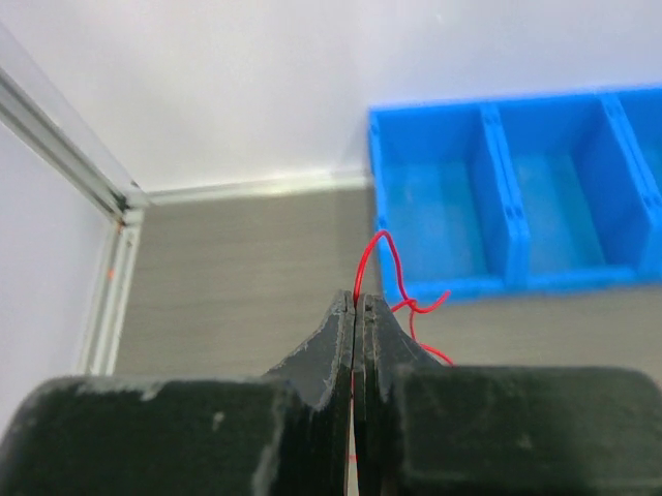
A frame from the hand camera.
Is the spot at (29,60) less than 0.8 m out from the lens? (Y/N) Y
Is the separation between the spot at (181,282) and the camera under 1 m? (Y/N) Y
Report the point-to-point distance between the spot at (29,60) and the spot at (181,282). 0.300 m
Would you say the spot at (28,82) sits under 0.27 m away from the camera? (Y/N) N
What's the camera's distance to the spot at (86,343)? 0.615 m
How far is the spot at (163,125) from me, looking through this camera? 0.593 m
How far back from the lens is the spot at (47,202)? 0.593 m
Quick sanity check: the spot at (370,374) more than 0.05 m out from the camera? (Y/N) Y
